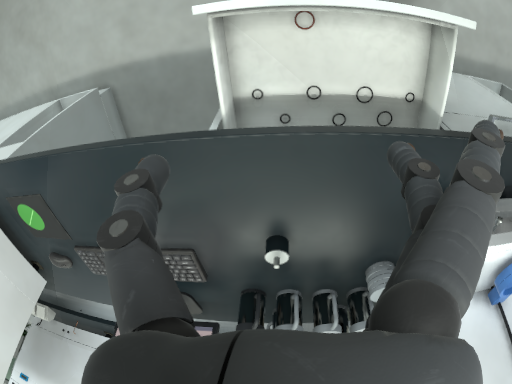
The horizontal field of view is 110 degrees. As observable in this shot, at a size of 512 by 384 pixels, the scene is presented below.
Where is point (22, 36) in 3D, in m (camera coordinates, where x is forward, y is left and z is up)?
(0.967, 1.418, 0.945)

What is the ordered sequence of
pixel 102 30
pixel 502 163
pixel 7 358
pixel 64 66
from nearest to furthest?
pixel 502 163 → pixel 7 358 → pixel 102 30 → pixel 64 66

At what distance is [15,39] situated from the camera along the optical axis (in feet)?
3.180

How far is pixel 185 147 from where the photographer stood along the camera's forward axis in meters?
0.460

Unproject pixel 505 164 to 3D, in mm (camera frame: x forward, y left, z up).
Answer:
(410, -563, 62)

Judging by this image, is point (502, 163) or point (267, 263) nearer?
point (502, 163)

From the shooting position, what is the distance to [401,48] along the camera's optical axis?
458 mm

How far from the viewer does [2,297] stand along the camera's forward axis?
0.614m

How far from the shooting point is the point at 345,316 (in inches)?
30.57

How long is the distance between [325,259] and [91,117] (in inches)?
47.27

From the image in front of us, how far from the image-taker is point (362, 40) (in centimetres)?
46.2

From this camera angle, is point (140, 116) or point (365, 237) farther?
point (140, 116)

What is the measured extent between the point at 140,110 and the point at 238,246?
107.0 cm

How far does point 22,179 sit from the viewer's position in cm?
54.6

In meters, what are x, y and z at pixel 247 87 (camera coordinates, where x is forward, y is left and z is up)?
(0.556, 0.019, 0.231)

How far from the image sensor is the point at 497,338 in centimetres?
34.0

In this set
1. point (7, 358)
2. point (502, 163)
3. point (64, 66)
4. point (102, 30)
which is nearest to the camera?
point (502, 163)

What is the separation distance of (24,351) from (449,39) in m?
2.577

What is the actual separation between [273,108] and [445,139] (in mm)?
374

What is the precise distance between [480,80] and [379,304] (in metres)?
1.488

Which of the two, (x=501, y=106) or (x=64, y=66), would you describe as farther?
(x=64, y=66)

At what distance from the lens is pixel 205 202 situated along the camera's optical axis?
1.780 ft

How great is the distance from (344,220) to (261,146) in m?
0.249
